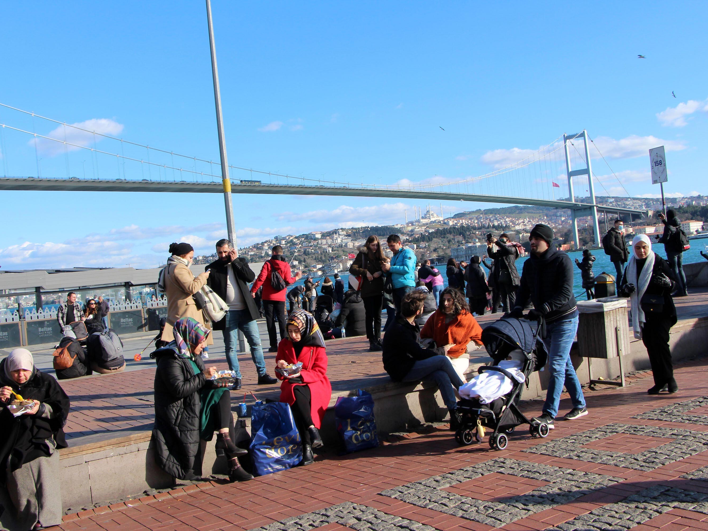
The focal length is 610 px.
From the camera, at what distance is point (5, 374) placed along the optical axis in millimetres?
4064

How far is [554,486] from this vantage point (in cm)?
389

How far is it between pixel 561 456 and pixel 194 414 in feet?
9.07

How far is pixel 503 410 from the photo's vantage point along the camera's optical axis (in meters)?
5.03

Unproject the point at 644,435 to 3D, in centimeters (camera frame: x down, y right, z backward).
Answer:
(136, 232, -490)

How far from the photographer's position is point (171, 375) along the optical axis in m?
4.49

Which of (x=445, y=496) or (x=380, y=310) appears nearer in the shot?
(x=445, y=496)

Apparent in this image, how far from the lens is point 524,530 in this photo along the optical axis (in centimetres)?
326

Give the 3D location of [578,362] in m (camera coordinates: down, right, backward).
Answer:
(1.15, 2.65, -7.23)

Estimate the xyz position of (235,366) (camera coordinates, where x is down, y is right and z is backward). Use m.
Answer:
(1.05, -1.23, -6.26)

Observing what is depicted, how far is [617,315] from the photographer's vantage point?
6807mm

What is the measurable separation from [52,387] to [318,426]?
6.83 ft

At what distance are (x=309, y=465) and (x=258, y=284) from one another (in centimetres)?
378

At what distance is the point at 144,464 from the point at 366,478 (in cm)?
167

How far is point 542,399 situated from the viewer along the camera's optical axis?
6.87 m

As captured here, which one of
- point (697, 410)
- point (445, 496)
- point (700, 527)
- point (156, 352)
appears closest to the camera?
point (700, 527)

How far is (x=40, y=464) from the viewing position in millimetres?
3954

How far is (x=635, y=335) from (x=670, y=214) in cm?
584

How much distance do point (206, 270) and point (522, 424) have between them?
362 cm

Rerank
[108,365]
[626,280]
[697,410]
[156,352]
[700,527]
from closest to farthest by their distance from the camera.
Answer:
[700,527]
[156,352]
[697,410]
[626,280]
[108,365]

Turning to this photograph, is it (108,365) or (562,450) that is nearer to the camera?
(562,450)

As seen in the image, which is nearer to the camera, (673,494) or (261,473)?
(673,494)

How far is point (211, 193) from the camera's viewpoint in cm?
4347
